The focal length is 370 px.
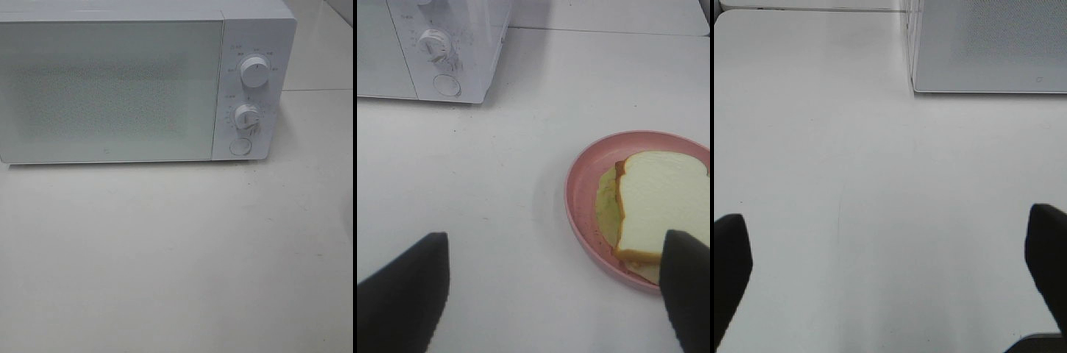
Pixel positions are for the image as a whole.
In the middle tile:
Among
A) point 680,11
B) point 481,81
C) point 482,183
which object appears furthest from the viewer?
point 680,11

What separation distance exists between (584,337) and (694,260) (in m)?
0.273

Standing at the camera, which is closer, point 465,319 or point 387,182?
point 465,319

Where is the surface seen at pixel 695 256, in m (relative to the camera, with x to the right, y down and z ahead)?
(0.043, 0.021, 0.096)

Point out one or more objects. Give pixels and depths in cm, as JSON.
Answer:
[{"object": "sandwich", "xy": [666, 209], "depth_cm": 36.4}]

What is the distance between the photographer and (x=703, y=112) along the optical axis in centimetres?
53.1

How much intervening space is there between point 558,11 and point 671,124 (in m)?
0.365

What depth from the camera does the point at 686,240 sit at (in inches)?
4.17

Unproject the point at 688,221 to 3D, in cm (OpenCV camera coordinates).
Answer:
(15.1, 4.4, 35.5)

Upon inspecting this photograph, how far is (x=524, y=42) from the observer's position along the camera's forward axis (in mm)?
659

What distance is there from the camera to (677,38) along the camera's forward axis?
0.661m

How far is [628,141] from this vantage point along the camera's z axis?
46.7 centimetres

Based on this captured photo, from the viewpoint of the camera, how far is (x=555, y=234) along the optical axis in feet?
1.338

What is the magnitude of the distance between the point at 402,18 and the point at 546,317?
36.9 centimetres

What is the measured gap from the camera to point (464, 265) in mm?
389

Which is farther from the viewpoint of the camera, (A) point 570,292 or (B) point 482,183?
(B) point 482,183

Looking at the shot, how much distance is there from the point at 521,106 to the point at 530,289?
0.281 meters

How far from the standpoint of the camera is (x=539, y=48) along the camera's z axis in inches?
25.45
